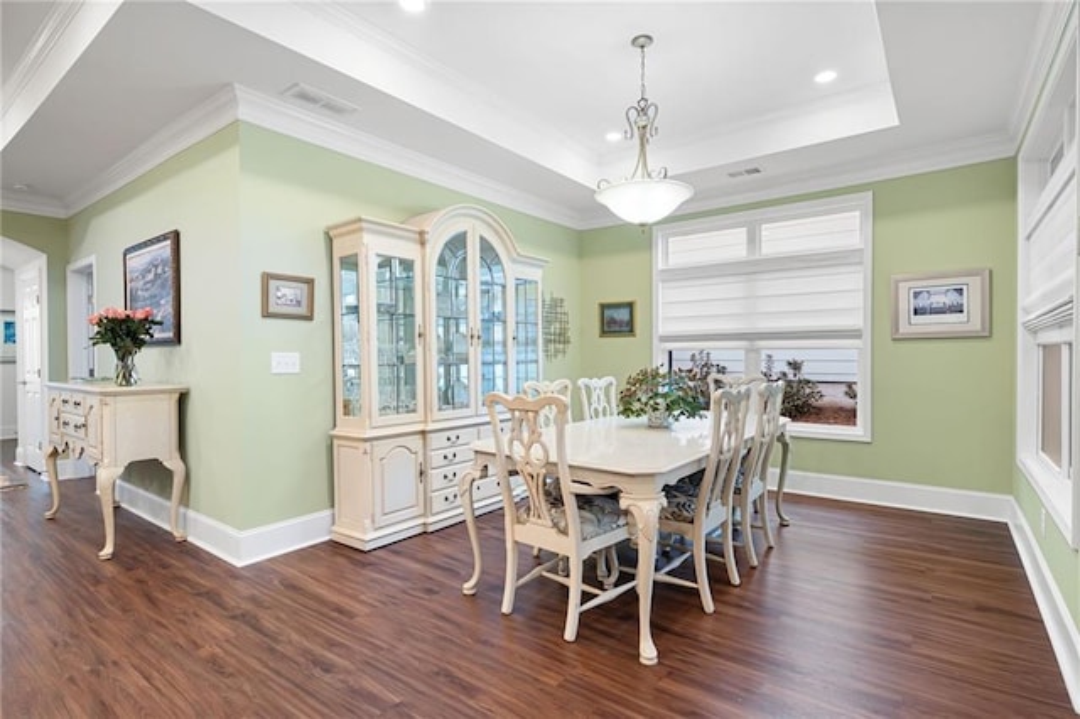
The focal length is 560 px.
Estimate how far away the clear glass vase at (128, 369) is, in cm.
365.8
